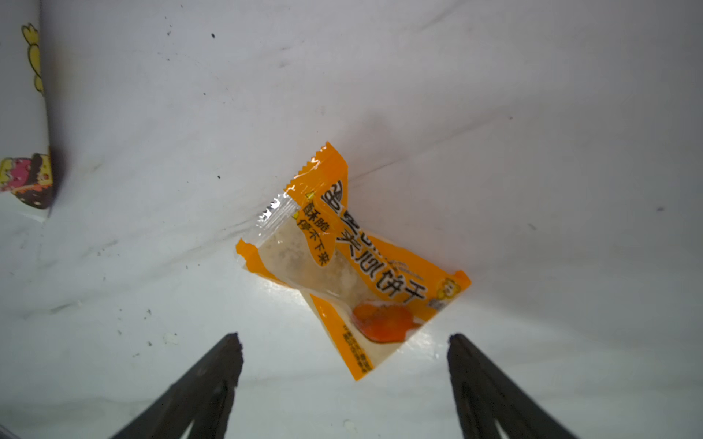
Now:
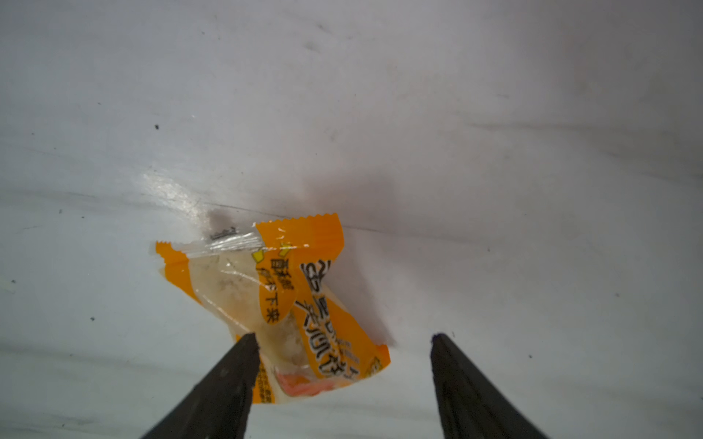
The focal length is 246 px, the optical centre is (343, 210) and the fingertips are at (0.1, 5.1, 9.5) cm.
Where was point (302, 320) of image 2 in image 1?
[348, 252]
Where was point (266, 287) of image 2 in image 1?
[312, 239]
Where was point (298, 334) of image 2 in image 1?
[349, 265]
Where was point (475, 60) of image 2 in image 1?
out of view
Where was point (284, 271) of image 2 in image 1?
[313, 211]
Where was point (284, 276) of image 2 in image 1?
[315, 216]
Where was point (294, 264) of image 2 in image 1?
[317, 199]
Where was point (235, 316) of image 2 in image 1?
[298, 277]
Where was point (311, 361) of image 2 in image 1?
[367, 283]
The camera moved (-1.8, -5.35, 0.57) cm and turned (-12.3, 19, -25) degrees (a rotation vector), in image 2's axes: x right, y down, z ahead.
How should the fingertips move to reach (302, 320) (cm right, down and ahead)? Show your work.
Match in image 1: (348, 252)
Lens distortion: small
Without the rotation = (348, 252) rotated by (12.3, -19, 25) degrees = (259, 181)
Shift in y = 181 − 320 = -139 px
Pixels from centre = 181 − 210 = -29 px
Depth = (focal length × move down − pixels from centre × move ahead) ÷ shift = (246 × (-5.35) − (-29) × 0.57) ÷ (-139) = (-1316.1 − (-16.53)) ÷ (-139) = -1299.57 ÷ (-139) = 9.3 cm
Right of the camera ≈ -1.6 cm
Down from the camera ≈ 3.9 cm
From the fingertips = (right, down, depth) − fingertips = (-1.6, 3.9, 9.3) − (0.1, 5.1, 9.5) = (-1.7, -1.2, -0.2) cm
Would the fingertips close on that exact spot? maybe
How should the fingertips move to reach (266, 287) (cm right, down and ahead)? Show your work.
Match in image 1: (312, 239)
Lens distortion: small
Without the rotation = (312, 239) rotated by (12.3, -19, 25) degrees = (225, 151)
Shift in y = 151 − 287 = -136 px
Pixels from centre = 151 − 210 = -59 px
Depth = (focal length × move down − pixels from centre × move ahead) ÷ shift = (246 × (-5.35) − (-59) × 0.57) ÷ (-136) = (-1316.1 − (-33.63)) ÷ (-136) = -1282.47 ÷ (-136) = 9.4 cm
Right of the camera ≈ -3.0 cm
Down from the camera ≈ 2.8 cm
From the fingertips = (right, down, depth) − fingertips = (-3.0, 2.8, 9.4) − (0.1, 5.1, 9.5) = (-3.1, -2.3, -0.1) cm
Would the fingertips close on that exact spot? no
